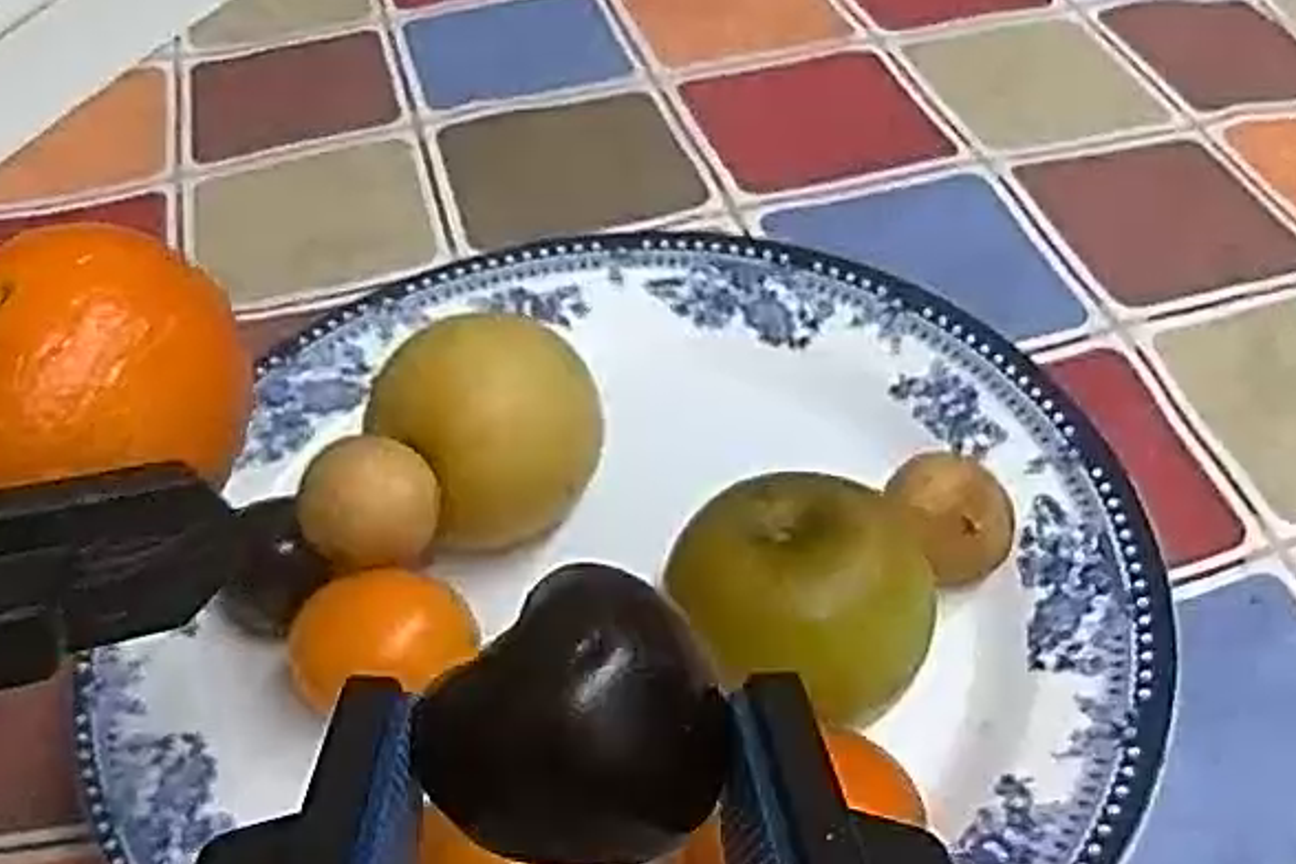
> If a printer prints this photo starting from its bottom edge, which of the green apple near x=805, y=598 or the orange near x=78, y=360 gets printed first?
the green apple
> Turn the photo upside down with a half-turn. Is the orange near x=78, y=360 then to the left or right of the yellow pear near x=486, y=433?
right
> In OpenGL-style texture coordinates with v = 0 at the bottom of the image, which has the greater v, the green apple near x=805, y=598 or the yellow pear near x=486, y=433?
the yellow pear
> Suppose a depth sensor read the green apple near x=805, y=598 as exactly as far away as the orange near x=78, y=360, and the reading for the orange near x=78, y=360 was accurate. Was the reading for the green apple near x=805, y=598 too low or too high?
too low
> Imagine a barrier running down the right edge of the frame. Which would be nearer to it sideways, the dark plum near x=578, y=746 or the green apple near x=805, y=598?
the green apple
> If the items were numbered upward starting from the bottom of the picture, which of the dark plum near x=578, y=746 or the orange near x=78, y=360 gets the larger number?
the orange
